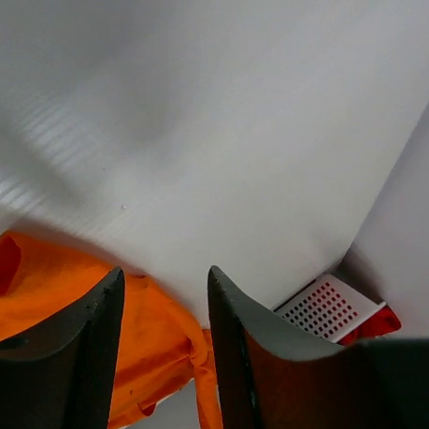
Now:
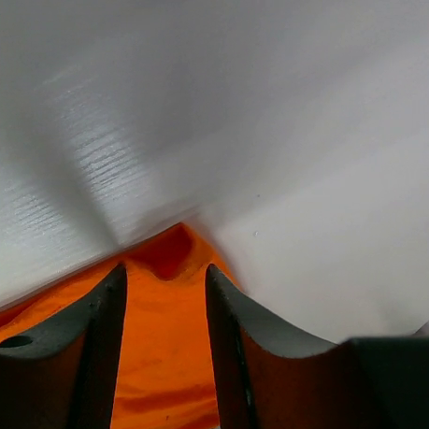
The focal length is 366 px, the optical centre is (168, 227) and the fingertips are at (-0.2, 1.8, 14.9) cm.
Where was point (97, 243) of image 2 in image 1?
out of view
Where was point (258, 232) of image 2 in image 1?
[125, 204]
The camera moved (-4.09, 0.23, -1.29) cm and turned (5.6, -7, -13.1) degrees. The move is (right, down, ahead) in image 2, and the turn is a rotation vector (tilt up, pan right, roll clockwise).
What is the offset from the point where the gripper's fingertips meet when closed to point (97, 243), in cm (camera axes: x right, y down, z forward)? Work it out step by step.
In image 1: out of view, so can't triangulate
Estimated depth: about 13.7 cm
Right of the camera = (x - centre x) * depth / focal length = (97 - 168) * 13.7 / 366 = -2.7 cm
Down from the camera = (y - centre y) * depth / focal length = (243 - 227) * 13.7 / 366 = 0.6 cm
Offset = (right, down, depth) - fingertips = (-2.7, 0.6, 13.7) - (-0.2, 1.8, 14.9) = (-2.5, -1.2, -1.2) cm
Is that point where the fingertips would close? maybe
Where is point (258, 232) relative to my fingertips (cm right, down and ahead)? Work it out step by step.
In image 1: (125, 204)
Lens distortion: small
Corrected for the turn = (125, 204) rotated by (-5.6, 7, 13.1) degrees = (172, 236)
Disparity in x = 172 - 258 = -86 px
Pixels from centre = 172 - 168 = 4 px
Depth = (focal length * move right - pixels from centre * move ahead) / disparity = (366 * (-4.09) - 4 * (-1.29)) / (-86) = (-1496.94 - (-5.16)) / (-86) = -1491.78 / (-86) = 17.3 cm
Right of the camera = (x - centre x) * depth / focal length = (258 - 168) * 17.3 / 366 = 4.3 cm
Down from the camera = (y - centre y) * depth / focal length = (232 - 227) * 17.3 / 366 = 0.2 cm
Offset = (right, down, depth) - fingertips = (4.3, 0.2, 17.3) - (-0.2, 1.8, 14.9) = (4.5, -1.6, 2.4) cm
Is that point where the fingertips would close? no
